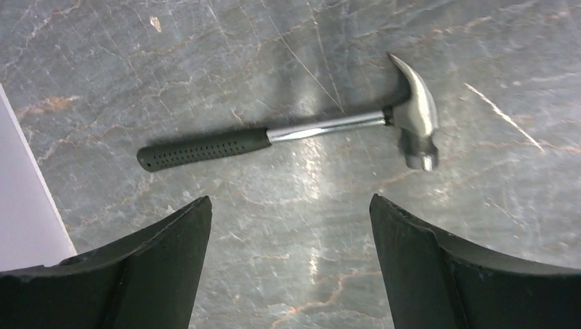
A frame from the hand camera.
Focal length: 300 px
The hammer seen at (274,133) sits 199 mm from the camera.
The distance from the camera to pixel (85,236) comes out to 295 mm.
From where the picture was taken, pixel (43,177) is about 272 mm away.
